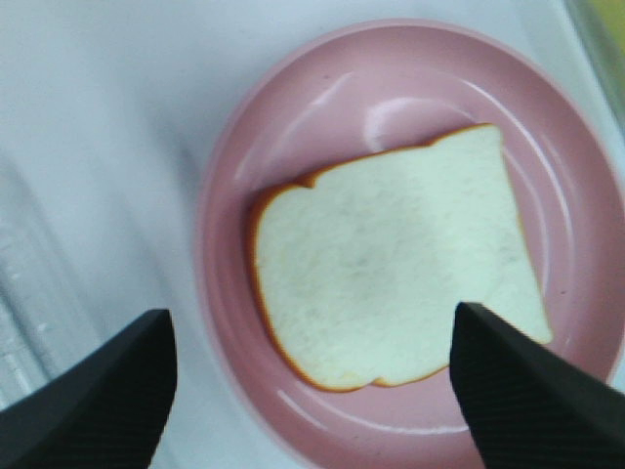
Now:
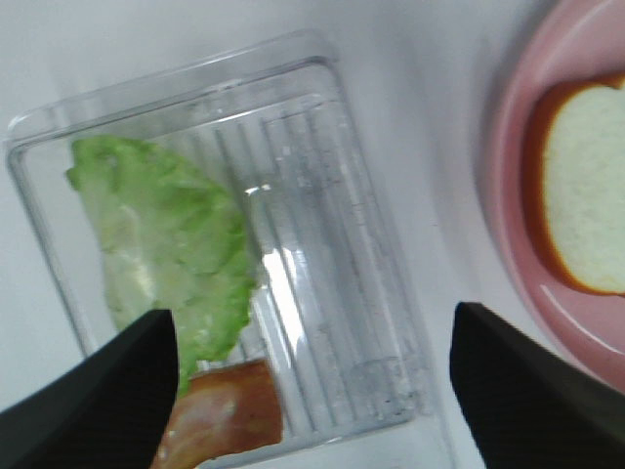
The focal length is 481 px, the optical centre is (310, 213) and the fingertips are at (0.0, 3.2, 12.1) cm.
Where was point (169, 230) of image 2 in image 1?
out of view
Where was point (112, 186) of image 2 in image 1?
out of view
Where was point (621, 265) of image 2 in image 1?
[356, 357]
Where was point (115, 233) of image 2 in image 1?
out of view
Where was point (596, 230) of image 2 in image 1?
[323, 328]
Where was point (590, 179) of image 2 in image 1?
[306, 278]
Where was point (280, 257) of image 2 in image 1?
out of view
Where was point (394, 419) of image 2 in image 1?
out of view
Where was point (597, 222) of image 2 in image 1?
[322, 319]
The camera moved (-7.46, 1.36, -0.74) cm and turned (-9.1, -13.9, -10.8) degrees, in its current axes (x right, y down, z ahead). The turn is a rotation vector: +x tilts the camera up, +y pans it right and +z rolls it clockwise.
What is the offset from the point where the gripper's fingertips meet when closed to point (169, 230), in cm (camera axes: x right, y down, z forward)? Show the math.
Same point in image 1: out of view, so can't triangulate
Depth by eye ~ 19.7 cm
Right of the camera = (x - centre x) * depth / focal length = (169 - 310) * 19.7 / 481 = -5.8 cm
Down from the camera = (y - centre y) * depth / focal length = (230 - 213) * 19.7 / 481 = 0.7 cm
From the fingertips = (right, down, depth) - fingertips = (-5.8, 0.7, 19.7) - (0.0, 3.2, 12.1) = (-5.8, -2.5, 7.6) cm
Would the fingertips close on that exact spot? no
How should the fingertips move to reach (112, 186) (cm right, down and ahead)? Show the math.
Same point in image 1: out of view, so can't triangulate
Depth by eye ~ 18.8 cm
Right of the camera = (x - centre x) * depth / focal length = (112 - 310) * 18.8 / 481 = -7.7 cm
Down from the camera = (y - centre y) * depth / focal length = (186 - 213) * 18.8 / 481 = -1.1 cm
From the fingertips = (right, down, depth) - fingertips = (-7.7, -1.1, 18.8) - (0.0, 3.2, 12.1) = (-7.7, -4.3, 6.7) cm
Would the fingertips close on that exact spot? no
